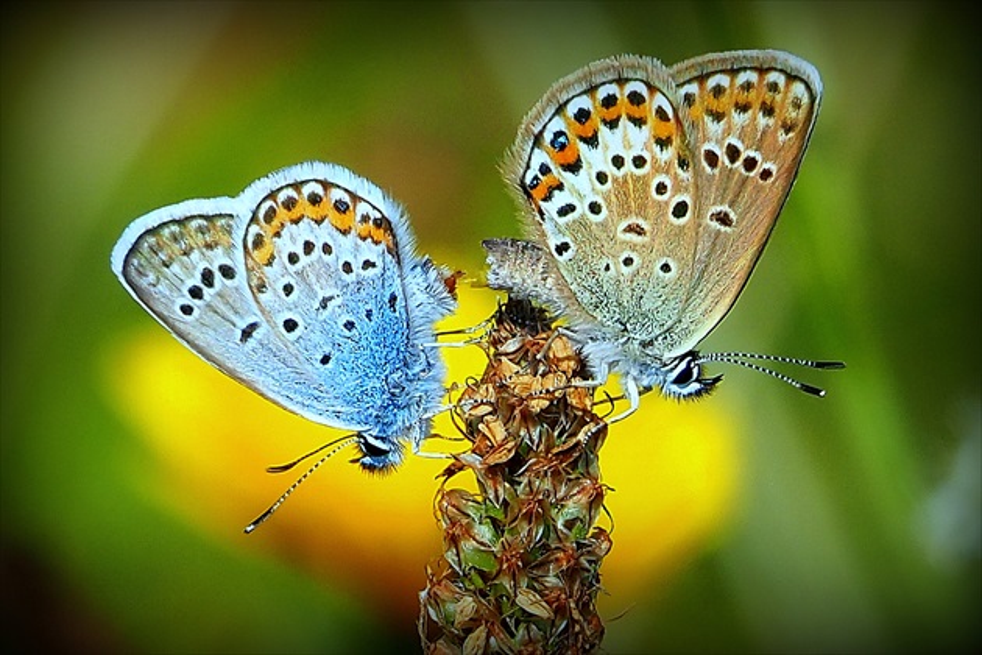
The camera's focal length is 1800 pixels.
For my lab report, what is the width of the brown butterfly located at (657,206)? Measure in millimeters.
About 15 mm.
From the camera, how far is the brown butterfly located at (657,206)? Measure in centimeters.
Maybe 8 cm.
